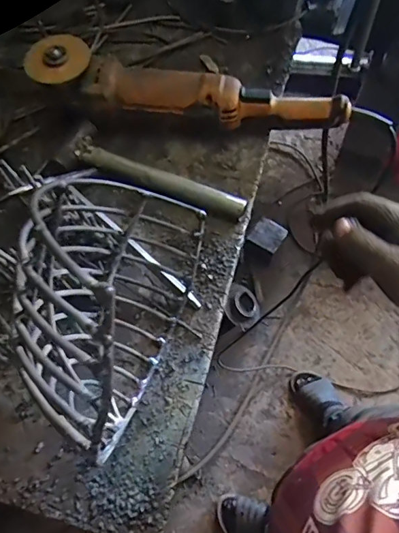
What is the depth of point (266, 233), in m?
1.39
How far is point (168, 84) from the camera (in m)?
0.48
